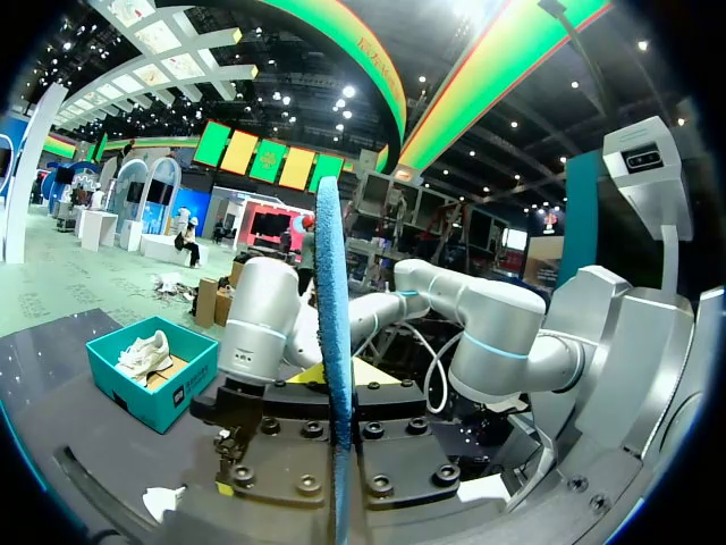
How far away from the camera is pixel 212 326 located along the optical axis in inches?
101.37

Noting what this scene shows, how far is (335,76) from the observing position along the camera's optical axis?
13.219 feet

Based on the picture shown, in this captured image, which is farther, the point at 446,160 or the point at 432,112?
the point at 446,160

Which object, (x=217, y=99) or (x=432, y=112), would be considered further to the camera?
(x=217, y=99)

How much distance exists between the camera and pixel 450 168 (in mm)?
6543

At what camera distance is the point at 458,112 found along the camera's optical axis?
11.504 ft

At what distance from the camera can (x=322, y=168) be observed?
6647 millimetres

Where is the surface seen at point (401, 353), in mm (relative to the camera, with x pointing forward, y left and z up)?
(2491, -506, -895)

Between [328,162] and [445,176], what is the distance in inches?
141.18

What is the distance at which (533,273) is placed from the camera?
18.632 ft

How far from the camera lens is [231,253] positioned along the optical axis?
6.16 meters

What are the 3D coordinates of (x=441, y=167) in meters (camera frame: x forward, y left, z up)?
(6.540, -2.670, 3.193)

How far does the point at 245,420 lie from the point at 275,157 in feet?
24.55

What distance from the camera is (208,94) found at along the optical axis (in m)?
4.48

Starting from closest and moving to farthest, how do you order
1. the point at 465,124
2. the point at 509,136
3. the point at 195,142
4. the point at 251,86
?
the point at 465,124 < the point at 509,136 < the point at 251,86 < the point at 195,142

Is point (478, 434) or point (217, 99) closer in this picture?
point (478, 434)

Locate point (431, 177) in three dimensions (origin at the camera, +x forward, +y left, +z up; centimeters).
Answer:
(663.2, -232.8, 284.5)

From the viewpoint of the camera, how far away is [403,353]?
247.8 cm

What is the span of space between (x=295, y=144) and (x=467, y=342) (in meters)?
7.90

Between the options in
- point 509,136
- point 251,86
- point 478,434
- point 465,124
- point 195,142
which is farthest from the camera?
point 195,142

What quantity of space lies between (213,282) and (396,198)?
2223 mm

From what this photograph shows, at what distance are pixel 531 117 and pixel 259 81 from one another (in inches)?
256.91

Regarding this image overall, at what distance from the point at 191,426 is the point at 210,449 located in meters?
0.09
